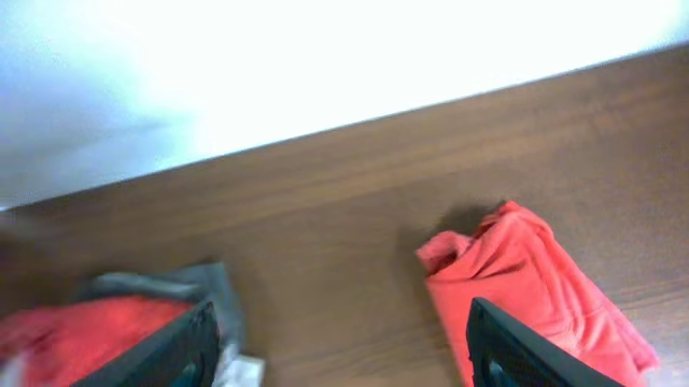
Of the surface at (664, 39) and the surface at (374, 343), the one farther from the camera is the surface at (664, 39).
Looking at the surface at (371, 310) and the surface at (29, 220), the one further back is the surface at (29, 220).
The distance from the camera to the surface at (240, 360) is 48.6 centimeters.
